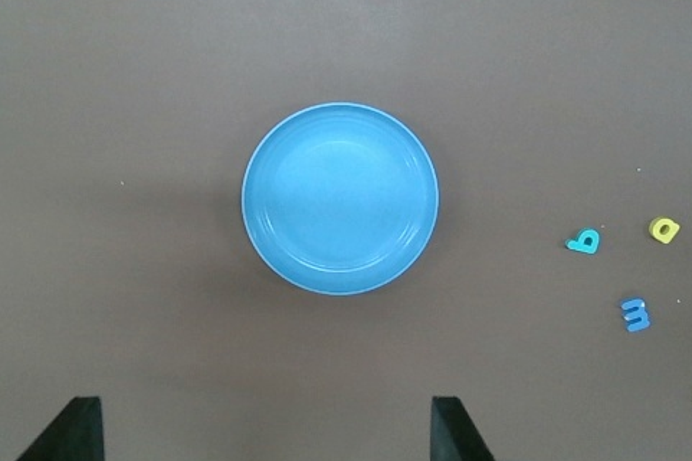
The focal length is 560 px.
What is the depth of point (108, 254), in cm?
59.2
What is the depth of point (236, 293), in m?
0.601
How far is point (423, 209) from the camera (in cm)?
56.6
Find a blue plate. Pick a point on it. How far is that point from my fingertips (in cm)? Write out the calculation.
Where the fingertips would meet: pixel (268, 409), depth ≈ 16.4 cm
Blue plate: pixel (338, 190), depth ≈ 57.3 cm
Forward = object depth - fingertip depth = 57.3 - 16.4 = 40.9 cm
Right of the fingertips ≈ 4.6 cm
Down from the fingertips ≈ -6.9 cm
Straight-line distance = √(forward² + right² + down²) = √(40.9² + 4.6² + (-6.9)²) = 41.7 cm
